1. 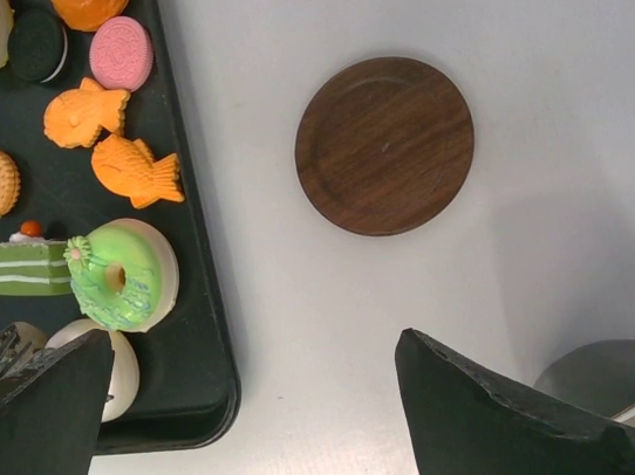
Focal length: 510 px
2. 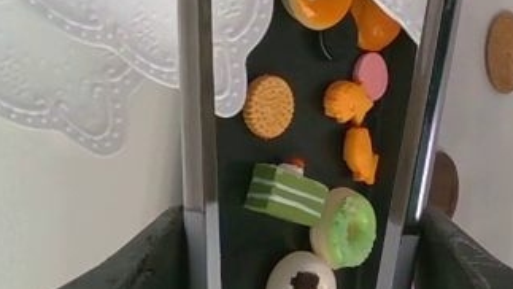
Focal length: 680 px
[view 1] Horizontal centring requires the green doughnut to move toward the right.
